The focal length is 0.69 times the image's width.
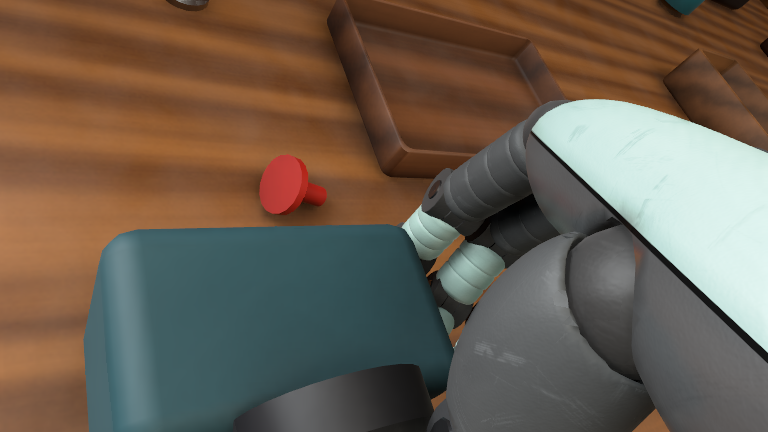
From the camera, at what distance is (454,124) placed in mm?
356

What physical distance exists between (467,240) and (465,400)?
0.089 m

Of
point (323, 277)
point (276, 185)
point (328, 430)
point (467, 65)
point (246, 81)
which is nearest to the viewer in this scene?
point (328, 430)

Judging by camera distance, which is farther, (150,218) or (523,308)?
(150,218)

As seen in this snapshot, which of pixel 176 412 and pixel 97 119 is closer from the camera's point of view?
pixel 176 412

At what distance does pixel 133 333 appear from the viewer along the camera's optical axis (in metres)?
0.108

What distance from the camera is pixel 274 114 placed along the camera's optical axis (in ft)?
0.941

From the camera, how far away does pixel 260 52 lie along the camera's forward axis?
0.308 meters

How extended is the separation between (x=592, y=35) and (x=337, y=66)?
37.1cm

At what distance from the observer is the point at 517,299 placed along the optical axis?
8.0cm

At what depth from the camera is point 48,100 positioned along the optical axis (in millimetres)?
227

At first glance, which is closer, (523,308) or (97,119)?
(523,308)

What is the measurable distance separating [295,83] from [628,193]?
0.845ft

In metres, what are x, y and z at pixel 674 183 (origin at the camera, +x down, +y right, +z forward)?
(-0.004, 0.039, 0.071)

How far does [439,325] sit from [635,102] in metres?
0.481

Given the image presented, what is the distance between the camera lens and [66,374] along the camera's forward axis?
176 mm

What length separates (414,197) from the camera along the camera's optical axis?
0.305m

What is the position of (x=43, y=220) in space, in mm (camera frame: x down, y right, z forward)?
(2, -127, 199)

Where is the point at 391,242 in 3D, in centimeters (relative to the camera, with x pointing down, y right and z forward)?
(0.8, 0.2, 15.3)

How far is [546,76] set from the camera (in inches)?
16.66

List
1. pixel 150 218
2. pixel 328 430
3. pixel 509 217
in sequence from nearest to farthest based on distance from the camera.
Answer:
pixel 328 430 → pixel 509 217 → pixel 150 218

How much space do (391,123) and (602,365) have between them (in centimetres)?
23.2

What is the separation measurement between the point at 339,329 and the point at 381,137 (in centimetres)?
18.4
